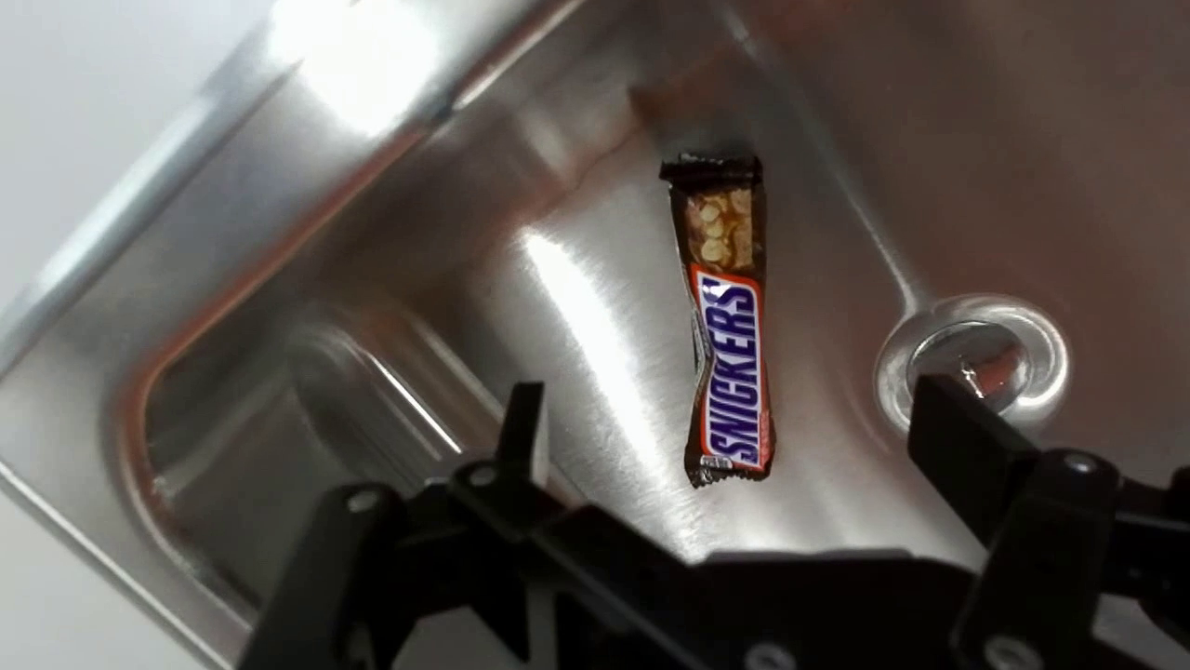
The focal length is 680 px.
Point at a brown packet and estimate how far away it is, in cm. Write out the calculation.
Position in the image: (733, 354)
Edge pixels: (709, 156), (737, 477)
Size in pixels = √((737 - 709)² + (477 - 156)²) = 322 px
True size ≈ 12.2 cm
Depth = focal length · true size / size in pixels = 680 · 12.2 / 322 = 25.8 cm
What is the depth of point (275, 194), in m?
0.147
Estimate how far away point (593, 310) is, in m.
0.272
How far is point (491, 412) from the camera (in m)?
0.282
